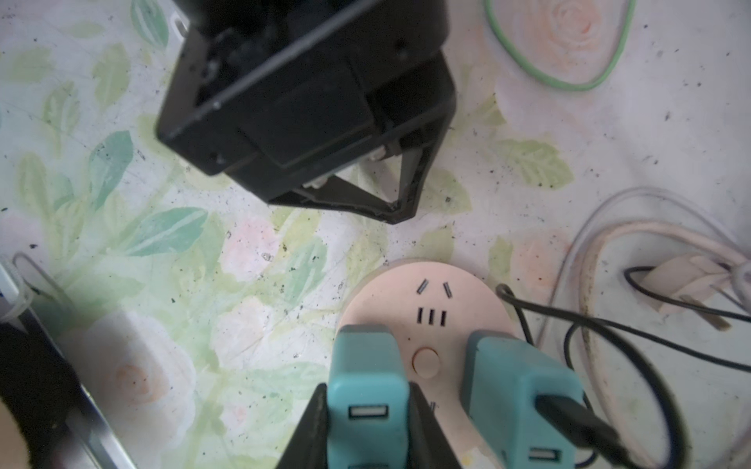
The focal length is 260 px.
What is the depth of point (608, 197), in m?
0.17
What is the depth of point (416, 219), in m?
0.17
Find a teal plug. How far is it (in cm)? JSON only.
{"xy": [369, 386], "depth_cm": 7.9}
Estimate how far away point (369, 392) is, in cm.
7.9
